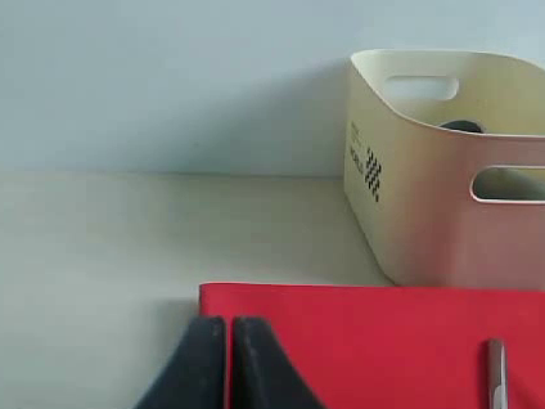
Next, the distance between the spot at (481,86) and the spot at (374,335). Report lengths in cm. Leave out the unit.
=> 34.3
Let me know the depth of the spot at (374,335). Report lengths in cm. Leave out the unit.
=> 44.9
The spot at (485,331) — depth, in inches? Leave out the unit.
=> 18.3
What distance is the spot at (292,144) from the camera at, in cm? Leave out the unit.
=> 69.6
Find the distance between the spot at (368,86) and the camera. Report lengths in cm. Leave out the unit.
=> 55.4
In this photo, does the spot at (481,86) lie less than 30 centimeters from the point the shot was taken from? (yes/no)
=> no
